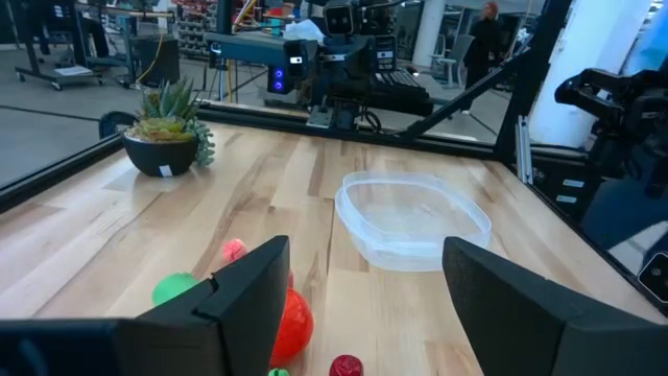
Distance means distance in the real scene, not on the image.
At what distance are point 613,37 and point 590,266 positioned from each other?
3.655 m

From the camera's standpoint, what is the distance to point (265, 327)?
0.082m

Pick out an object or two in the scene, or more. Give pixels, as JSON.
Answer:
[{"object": "clear tupperware", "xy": [411, 218]}]

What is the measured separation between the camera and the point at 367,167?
62.5cm

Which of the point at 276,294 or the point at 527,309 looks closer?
the point at 527,309

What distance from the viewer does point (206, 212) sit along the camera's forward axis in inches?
16.68

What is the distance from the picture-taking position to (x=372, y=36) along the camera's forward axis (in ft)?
1.807

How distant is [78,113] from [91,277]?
3.289 metres

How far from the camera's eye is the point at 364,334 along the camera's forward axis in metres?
0.289

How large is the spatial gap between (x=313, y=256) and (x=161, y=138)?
27.9 centimetres

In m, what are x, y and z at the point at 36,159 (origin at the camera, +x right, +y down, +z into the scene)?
(-1.876, -0.200, 2.083)

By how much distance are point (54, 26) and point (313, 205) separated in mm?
4458

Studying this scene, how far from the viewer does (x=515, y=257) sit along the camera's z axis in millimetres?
422

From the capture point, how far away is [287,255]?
0.328ft

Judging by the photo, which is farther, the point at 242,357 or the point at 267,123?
the point at 267,123

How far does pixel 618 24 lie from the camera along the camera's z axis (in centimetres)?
295.0

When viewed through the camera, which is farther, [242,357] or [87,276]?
[87,276]

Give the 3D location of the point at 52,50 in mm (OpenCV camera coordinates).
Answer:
(-3060, -1514, 3600)
